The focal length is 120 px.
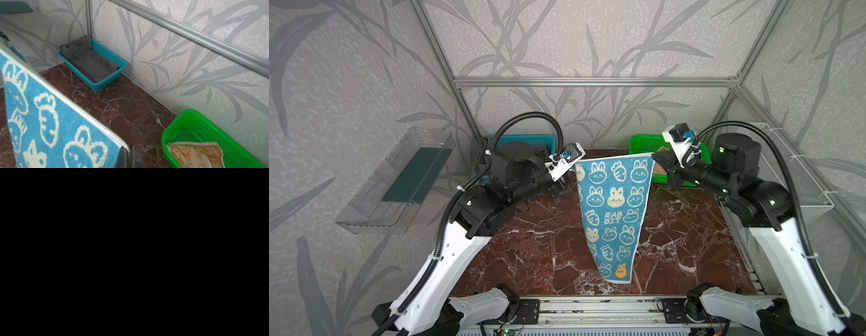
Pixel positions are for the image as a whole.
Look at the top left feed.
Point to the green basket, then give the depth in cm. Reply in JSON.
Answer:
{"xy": [226, 144], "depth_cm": 54.6}

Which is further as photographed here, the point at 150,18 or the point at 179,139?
the point at 179,139

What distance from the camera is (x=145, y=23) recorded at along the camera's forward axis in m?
0.60

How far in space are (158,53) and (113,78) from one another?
281 millimetres

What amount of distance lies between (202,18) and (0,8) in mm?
764

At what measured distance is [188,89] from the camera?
62.2 cm

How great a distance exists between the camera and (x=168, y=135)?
518mm

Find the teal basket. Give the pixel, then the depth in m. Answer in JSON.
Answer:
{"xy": [108, 77], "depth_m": 0.619}

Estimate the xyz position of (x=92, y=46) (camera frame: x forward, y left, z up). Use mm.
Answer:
(834, 293, 247)

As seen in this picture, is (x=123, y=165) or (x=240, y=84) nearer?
(x=123, y=165)

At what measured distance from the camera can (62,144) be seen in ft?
0.43

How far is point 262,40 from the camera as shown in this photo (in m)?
0.39

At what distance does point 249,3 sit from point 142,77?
1.725 ft

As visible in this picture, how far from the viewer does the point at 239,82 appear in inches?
18.87

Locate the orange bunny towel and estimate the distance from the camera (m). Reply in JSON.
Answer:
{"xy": [200, 161], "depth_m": 0.505}

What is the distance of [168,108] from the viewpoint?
0.70m

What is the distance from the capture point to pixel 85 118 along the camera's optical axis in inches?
4.30

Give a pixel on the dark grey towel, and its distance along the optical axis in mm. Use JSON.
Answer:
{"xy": [88, 58], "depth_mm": 791}

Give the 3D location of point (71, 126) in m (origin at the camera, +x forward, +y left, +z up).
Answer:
(0.119, 0.063, -0.039)

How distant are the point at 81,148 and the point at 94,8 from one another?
33.37 inches
